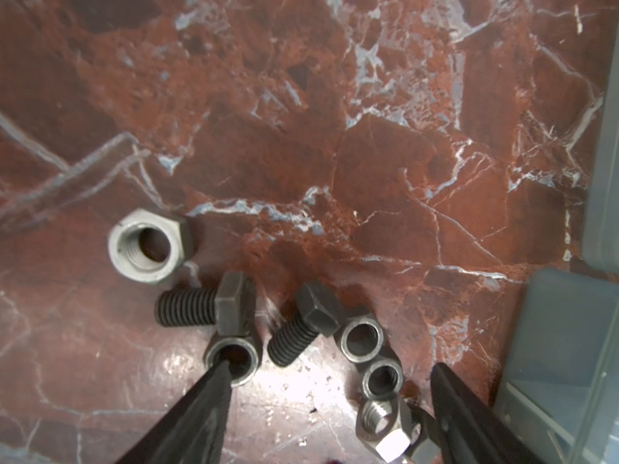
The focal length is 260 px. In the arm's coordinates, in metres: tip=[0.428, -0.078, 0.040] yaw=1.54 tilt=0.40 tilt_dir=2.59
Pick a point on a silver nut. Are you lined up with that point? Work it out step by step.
Silver nut: at (380, 416)
Where the gripper would land: (317, 337)
Error right in the image ≈ 0.027 m
Error up in the image ≈ -0.031 m
Image right, in the arm's axes = (cos(yaw), sin(yaw)) = (cos(1.54), sin(1.54)) = (0.031, 1.000)
Image up, in the arm's axes = (-sin(yaw), cos(yaw)) = (-1.000, 0.031)
Move = error right × image right + error up × image up = 0.027 × (0.031, 1.000) + (-0.031) × (-1.000, 0.031) = (0.032, 0.026) m
New position = tip + move = (0.428, -0.078) + (0.032, 0.026) = (0.460, -0.052) m
Distance to move = √(0.032² + 0.026²) = 0.041 m
Lined up (within 0.02 m)? 0.041 ≥ 0.02, so no
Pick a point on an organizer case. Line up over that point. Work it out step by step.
Organizer case: at (606, 180)
Where the gripper would land: (317, 337)
Error right in the image ≈ 0.120 m
Error up in the image ≈ 0.069 m
Image right, in the arm's axes = (cos(yaw), sin(yaw)) = (cos(1.54), sin(1.54)) = (0.031, 1.000)
Image up, in the arm's axes = (-sin(yaw), cos(yaw)) = (-1.000, 0.031)
Move = error right × image right + error up × image up = 0.120 × (0.031, 1.000) + 0.069 × (-1.000, 0.031) = (-0.065, 0.122) m
New position = tip + move = (0.428, -0.078) + (-0.065, 0.122) = (0.363, 0.044) m
Distance to move = √((-0.065)² + 0.122²) = 0.138 m
Lined up to begin with (within 0.02 m)? 0.138 ≥ 0.02, so no
